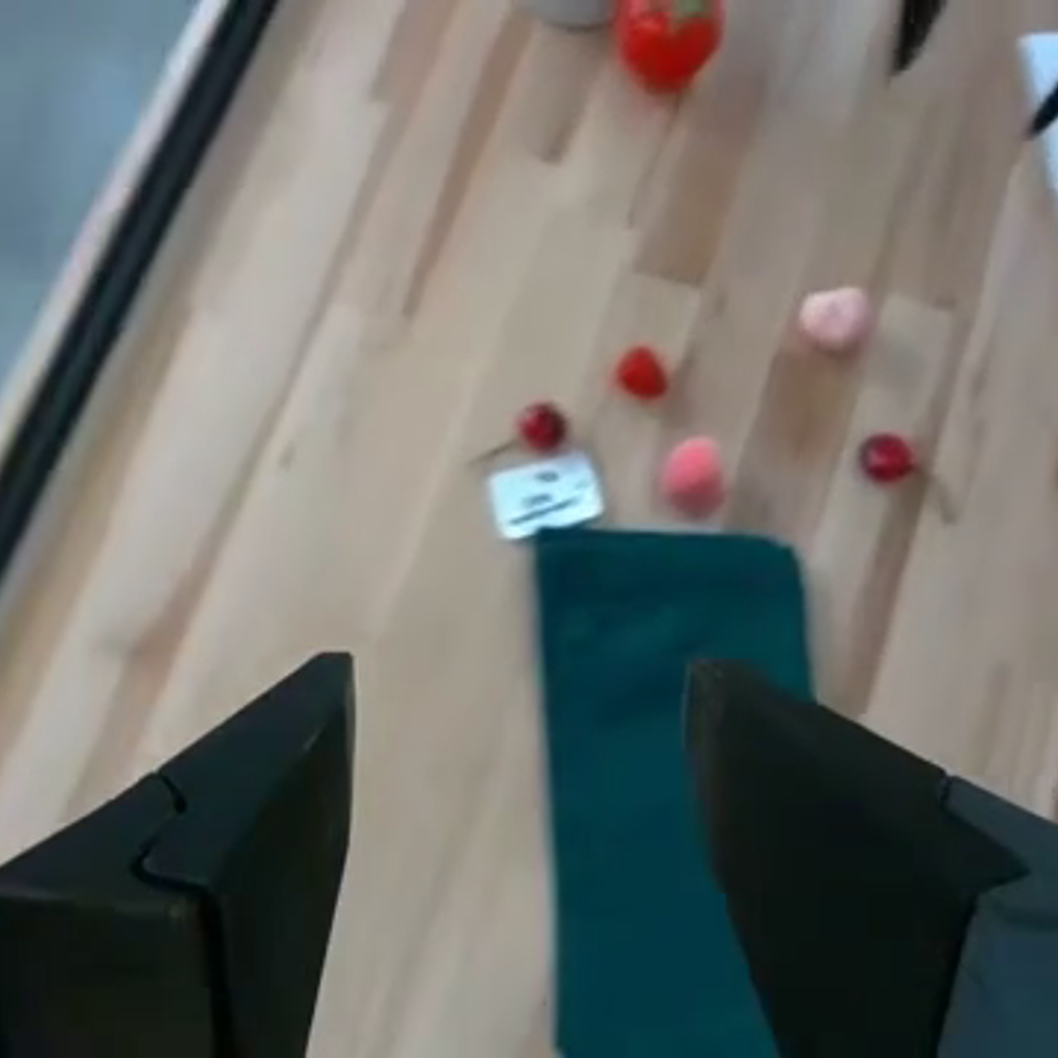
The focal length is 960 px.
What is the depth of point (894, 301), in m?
0.484
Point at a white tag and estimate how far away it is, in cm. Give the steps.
Position in the image: (545, 495)
Endpoints: (491, 509), (596, 482)
Apparent span = √((596 − 491)² + (509 − 482)²) = 108 px
Actual span ≈ 5.2 cm
Depth = focal length × actual span / apparent span = 960 × 5.2 / 108 = 46.2 cm
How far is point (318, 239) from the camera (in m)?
0.502
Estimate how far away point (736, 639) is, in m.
0.435
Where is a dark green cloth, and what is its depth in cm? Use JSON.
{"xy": [656, 601], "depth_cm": 43.8}
